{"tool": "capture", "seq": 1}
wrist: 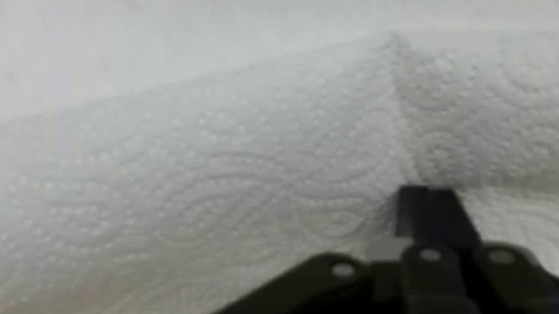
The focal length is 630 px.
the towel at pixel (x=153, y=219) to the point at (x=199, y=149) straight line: 2.1 centimetres
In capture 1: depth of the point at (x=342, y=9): 15.9 centimetres
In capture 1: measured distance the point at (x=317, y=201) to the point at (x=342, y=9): 4.9 centimetres
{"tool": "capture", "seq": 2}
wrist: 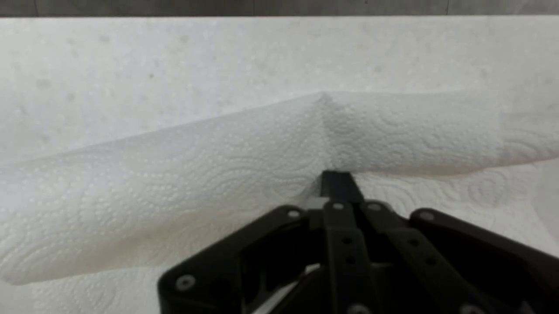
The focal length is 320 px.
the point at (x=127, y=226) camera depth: 15.1 centimetres
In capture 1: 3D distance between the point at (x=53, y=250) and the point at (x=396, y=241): 8.6 centimetres
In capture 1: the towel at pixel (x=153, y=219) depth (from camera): 15.7 centimetres
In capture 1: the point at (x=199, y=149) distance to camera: 15.4 centimetres
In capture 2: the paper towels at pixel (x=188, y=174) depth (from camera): 14.9 centimetres
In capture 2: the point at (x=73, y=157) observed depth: 15.0 centimetres
